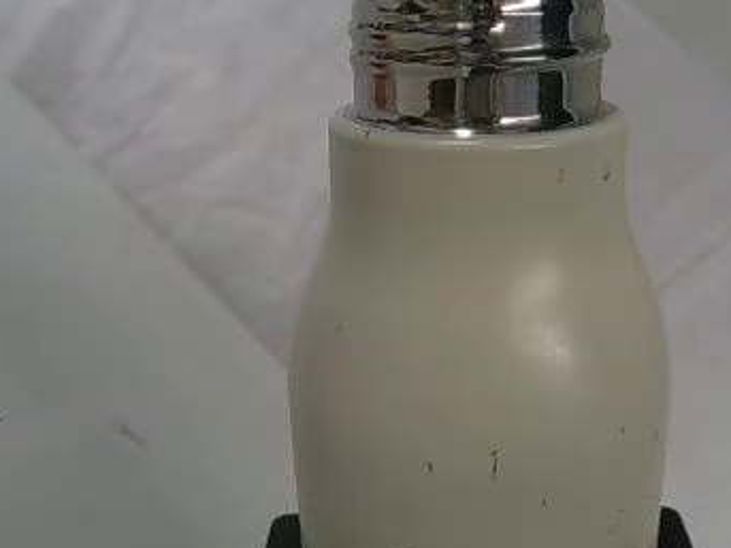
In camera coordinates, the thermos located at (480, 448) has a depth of 0.12 m.
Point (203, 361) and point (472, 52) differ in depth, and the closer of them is point (472, 52).
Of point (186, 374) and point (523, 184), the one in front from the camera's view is point (523, 184).
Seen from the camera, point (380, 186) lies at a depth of 0.12 m.
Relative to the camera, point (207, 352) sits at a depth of 0.48 m.
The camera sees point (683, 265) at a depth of 0.50 m.
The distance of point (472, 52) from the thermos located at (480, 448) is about 0.06 m.
